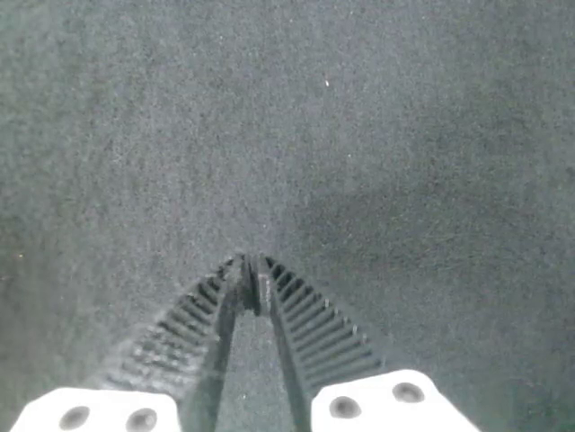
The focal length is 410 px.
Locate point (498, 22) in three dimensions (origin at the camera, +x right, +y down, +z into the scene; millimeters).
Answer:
(81, -70, 153)

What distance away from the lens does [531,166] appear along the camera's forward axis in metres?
0.154

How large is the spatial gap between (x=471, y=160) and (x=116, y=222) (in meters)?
0.136

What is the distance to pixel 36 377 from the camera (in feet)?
0.511

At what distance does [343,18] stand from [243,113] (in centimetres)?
5.2

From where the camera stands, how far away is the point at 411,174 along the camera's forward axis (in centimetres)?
15.4

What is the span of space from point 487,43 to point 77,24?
6.10 inches

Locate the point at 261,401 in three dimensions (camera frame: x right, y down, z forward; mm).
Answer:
(-8, 73, 155)

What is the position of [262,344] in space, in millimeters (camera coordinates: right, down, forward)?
(-7, 51, 155)

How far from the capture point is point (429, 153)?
154mm

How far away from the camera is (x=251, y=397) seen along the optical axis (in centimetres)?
15.5

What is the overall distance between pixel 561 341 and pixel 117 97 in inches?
7.54

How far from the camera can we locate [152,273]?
0.155 m

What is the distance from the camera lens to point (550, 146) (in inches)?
6.04

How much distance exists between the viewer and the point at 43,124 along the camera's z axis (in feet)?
0.511

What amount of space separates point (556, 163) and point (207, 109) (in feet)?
0.435

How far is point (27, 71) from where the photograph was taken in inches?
6.14

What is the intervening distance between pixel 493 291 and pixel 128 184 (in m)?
0.144
